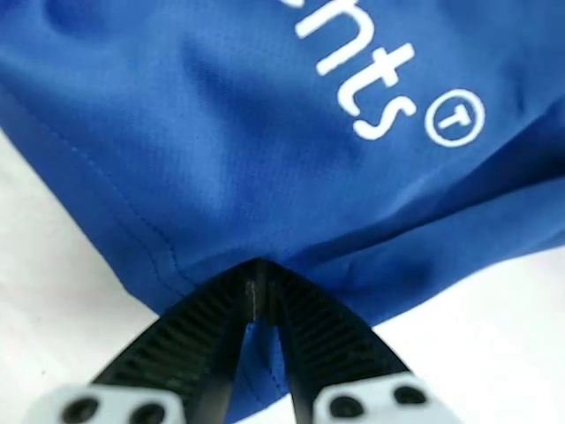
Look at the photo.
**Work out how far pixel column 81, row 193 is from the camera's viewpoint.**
10.4 cm.

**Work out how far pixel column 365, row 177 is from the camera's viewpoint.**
11.8 cm.

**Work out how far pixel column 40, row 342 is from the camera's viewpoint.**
12.1 cm.

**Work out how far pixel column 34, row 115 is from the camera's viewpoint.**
9.5 cm.

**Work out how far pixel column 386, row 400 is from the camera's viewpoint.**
7.1 cm.

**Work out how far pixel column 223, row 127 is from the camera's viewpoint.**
10.7 cm.

